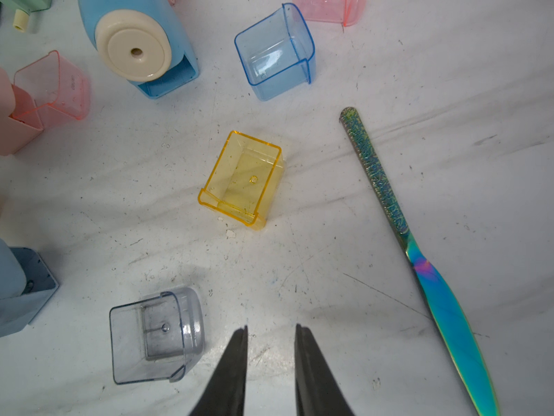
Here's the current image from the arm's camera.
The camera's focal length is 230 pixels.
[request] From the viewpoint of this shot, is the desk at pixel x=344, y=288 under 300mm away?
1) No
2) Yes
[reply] 2
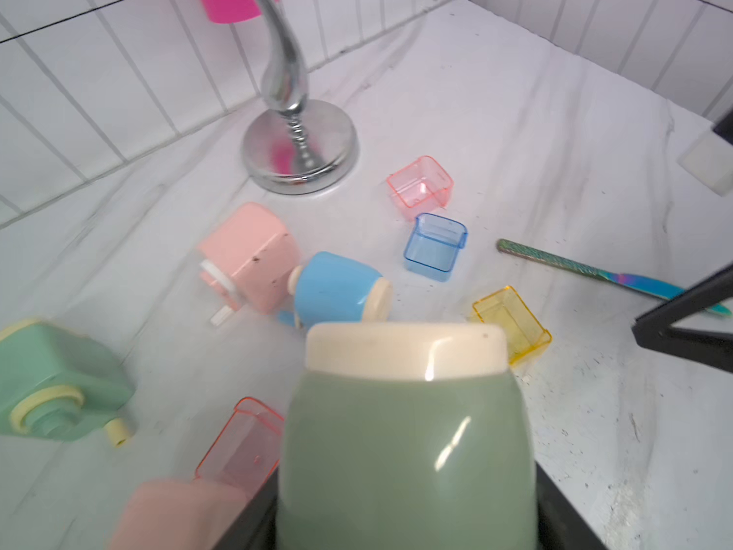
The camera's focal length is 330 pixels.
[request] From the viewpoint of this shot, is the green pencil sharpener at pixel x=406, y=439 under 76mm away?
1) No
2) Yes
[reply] 2
